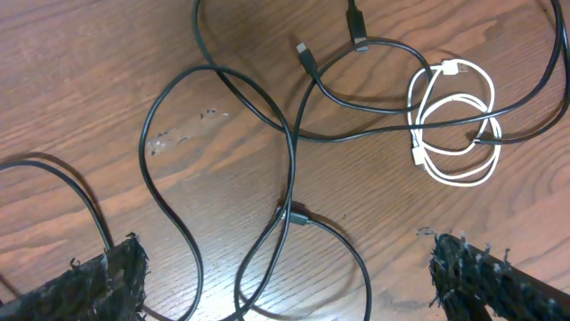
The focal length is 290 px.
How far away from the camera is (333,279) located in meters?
0.281

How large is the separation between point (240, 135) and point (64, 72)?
170 mm

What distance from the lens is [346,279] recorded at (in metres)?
0.282

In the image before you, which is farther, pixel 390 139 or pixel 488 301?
pixel 390 139

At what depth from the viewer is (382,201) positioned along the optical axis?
28.9cm

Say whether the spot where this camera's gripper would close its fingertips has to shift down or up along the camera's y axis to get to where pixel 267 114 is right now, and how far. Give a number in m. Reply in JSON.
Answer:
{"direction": "up", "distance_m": 0.078}

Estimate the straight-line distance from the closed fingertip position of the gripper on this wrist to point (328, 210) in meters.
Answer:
0.194

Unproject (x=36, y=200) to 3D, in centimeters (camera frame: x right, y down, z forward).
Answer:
(-21.9, 3.7, 25.6)

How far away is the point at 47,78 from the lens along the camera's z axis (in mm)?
261

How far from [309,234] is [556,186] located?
0.275 m

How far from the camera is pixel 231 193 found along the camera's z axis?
0.274m

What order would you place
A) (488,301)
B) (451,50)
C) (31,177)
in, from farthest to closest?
1. (451,50)
2. (31,177)
3. (488,301)

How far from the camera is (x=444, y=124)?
0.294 meters

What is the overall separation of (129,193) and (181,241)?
0.213 ft

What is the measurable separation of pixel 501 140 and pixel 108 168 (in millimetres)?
391

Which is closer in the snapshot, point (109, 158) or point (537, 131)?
point (109, 158)

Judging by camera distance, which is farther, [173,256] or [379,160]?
[379,160]

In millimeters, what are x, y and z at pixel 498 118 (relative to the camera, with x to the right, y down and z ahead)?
(231, -44, 306)

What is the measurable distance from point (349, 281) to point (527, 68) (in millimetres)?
300

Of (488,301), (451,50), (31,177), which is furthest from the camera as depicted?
(451,50)

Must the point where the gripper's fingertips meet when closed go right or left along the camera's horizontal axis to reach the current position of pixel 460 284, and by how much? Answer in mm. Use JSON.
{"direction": "right", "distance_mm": 46}

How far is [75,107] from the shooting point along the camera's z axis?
0.262 metres

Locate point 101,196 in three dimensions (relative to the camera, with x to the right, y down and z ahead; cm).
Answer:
(-16.4, 3.4, 26.2)

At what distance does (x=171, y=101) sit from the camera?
272 mm

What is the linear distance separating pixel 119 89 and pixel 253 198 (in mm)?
160

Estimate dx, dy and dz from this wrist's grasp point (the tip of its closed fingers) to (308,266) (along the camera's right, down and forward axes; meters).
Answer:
(0.026, 0.068, 0.184)

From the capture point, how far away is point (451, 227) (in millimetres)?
295
